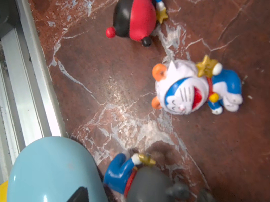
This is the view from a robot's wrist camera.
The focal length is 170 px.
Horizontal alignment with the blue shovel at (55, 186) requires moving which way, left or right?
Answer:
Looks like left.
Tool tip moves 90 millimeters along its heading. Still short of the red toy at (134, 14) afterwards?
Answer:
no
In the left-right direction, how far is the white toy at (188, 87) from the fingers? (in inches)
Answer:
Around 1.0 inches right.
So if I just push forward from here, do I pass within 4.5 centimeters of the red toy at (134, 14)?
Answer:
no
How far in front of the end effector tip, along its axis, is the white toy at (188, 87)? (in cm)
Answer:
I'd say 2.0 centimeters.
